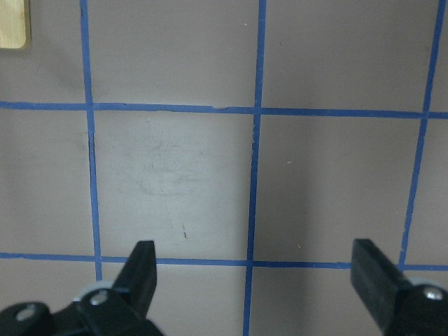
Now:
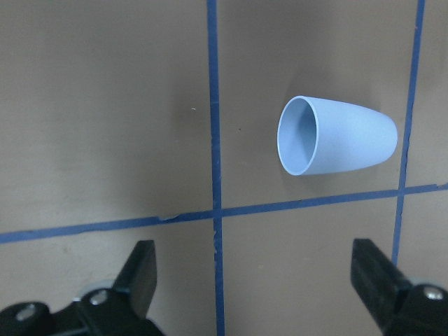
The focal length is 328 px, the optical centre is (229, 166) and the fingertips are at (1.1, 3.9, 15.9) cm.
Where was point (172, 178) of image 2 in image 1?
[225, 77]
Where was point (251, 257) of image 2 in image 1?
[282, 153]
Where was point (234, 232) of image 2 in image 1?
[270, 128]
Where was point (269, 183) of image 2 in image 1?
[302, 90]
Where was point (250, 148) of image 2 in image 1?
[288, 60]
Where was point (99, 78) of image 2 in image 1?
out of view
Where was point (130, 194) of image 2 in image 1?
[194, 86]
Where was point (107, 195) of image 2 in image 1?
[177, 85]
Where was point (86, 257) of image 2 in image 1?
[159, 128]
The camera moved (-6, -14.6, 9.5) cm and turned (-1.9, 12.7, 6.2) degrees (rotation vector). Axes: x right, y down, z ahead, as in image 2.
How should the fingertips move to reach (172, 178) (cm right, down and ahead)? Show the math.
Same point in image 1: (225, 77)
Lens distortion: small
Corrected for the turn = (225, 77) rotated by (1.9, -12.7, -6.2) degrees = (140, 67)
Disparity in y = 67 - 178 = -111 px
Pixels from centre = 67 - 166 = -99 px
Depth = (focal length × move down - pixels from centre × move ahead) / disparity = (328 × (-14.6) - (-99) × 9.5) / (-111) = (-4788.8 - (-940.5)) / (-111) = -3848.3 / (-111) = 34.7 cm
Right of the camera = (x - centre x) × depth / focal length = (172 - 229) × 34.7 / 328 = -6.0 cm
Down from the camera = (y - centre y) × depth / focal length = (178 - 166) × 34.7 / 328 = 1.3 cm
From the fingertips = (right, down, depth) - fingertips = (-6.0, 1.3, 34.7) - (1.1, 3.9, 15.9) = (-7.1, -2.6, 18.8) cm
Between the fingers? no
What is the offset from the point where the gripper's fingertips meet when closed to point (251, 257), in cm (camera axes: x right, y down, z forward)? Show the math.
Same point in image 1: (282, 153)
Lens distortion: small
Corrected for the turn = (282, 153) rotated by (1.9, -12.7, -6.2) degrees = (207, 141)
Disparity in y = 141 - 257 = -116 px
Pixels from centre = 141 - 166 = -25 px
Depth = (focal length × move down - pixels from centre × move ahead) / disparity = (328 × (-14.6) - (-25) × 9.5) / (-116) = (-4788.8 - (-237.5)) / (-116) = -4551.3 / (-116) = 39.2 cm
Right of the camera = (x - centre x) × depth / focal length = (251 - 229) × 39.2 / 328 = 2.6 cm
Down from the camera = (y - centre y) × depth / focal length = (257 - 166) × 39.2 / 328 = 10.9 cm
From the fingertips = (right, down, depth) - fingertips = (2.6, 10.9, 39.2) - (1.1, 3.9, 15.9) = (1.5, 7.0, 23.3) cm
Between the fingers? no
